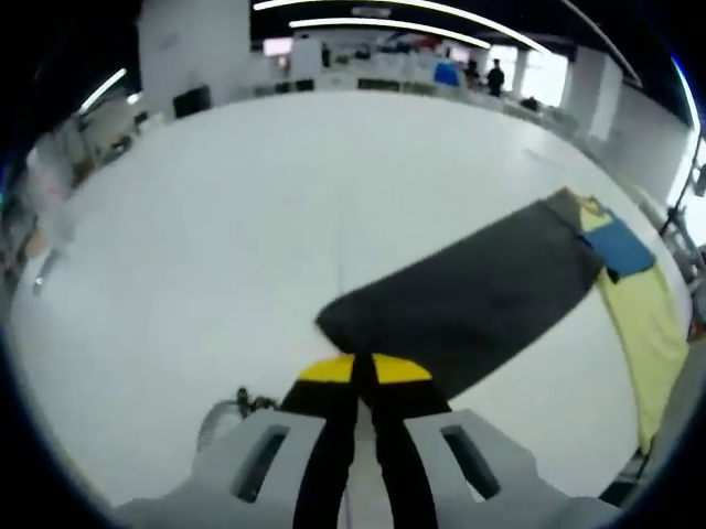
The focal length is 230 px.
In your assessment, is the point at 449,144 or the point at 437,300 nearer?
the point at 437,300

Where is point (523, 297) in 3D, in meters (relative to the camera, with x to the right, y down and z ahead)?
(0.127, 0.030, 0.150)

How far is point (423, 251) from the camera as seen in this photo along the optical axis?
0.585 feet

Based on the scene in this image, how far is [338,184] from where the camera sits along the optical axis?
24.0 centimetres

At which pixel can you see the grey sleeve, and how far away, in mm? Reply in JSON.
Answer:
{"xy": [475, 298], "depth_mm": 150}

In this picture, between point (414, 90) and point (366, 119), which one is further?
point (414, 90)

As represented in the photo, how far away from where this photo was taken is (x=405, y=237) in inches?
7.44

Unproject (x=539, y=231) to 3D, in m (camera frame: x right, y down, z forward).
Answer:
(0.201, -0.030, 0.207)

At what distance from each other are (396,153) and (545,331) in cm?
28.3

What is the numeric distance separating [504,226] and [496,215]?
1.9cm

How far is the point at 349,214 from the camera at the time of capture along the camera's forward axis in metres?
0.206

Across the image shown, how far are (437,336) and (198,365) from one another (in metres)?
0.149

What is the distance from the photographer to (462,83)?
59.95 inches

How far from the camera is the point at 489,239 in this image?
19.1cm

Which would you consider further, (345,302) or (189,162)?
(189,162)

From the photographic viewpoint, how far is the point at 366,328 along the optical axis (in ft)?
0.439

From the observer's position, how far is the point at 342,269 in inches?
6.45

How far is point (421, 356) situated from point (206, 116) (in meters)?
0.976
